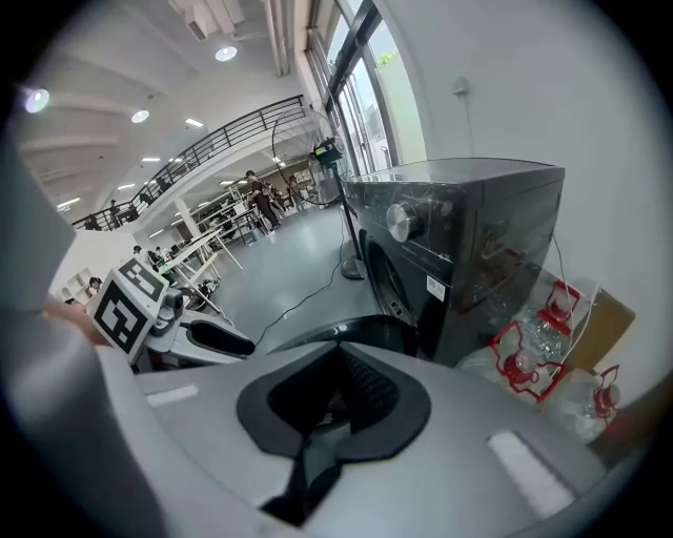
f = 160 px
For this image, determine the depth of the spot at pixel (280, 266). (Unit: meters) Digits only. 2.1
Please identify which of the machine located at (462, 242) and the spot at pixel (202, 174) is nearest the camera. machine located at (462, 242)
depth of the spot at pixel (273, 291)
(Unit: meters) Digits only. 1.6
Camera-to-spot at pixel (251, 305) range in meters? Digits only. 1.5
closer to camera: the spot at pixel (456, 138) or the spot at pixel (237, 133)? spot at pixel (456, 138)
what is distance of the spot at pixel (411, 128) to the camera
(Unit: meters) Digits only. 1.2
